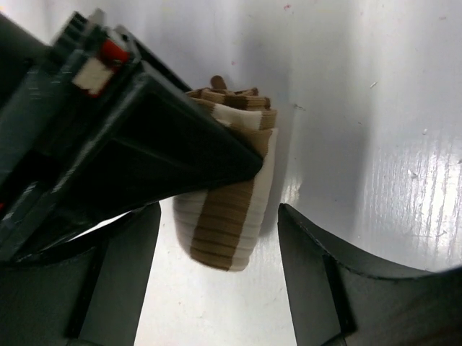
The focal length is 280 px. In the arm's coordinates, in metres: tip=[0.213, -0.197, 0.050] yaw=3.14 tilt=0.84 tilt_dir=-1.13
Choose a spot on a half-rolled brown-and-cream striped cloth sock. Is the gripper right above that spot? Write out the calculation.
Half-rolled brown-and-cream striped cloth sock: at (219, 220)
Spot straight below the gripper: (218, 208)
Gap right in the image ≈ 0.003 m
Gap up in the image ≈ -0.005 m
Image right, in the arm's axes = (cos(yaw), sin(yaw)) = (cos(3.14), sin(3.14)) = (-1.000, 0.002)
Image up, in the arm's axes = (-sin(yaw), cos(yaw)) = (-0.002, -1.000)
Move = gap right · image right + gap up · image up = 0.003 · (-1.000, 0.002) + (-0.005) · (-0.002, -1.000) = (-0.003, 0.005) m
Target = tip + move = (0.213, -0.197) + (-0.003, 0.005) = (0.210, -0.192) m
Distance to move = √((-0.003)² + 0.005²) = 0.006 m
Lined up (within 0.02 m)? 0.006 < 0.02, so yes
